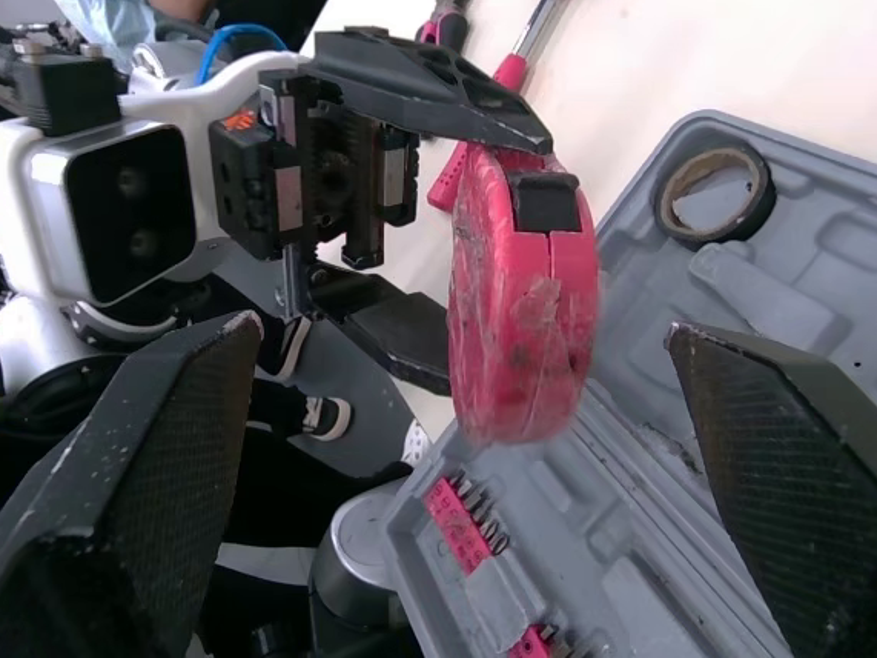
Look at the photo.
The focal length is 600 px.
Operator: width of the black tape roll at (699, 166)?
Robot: about 1.7 inches
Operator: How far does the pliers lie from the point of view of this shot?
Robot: about 16.5 inches
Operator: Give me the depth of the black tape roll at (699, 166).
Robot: about 9.4 inches
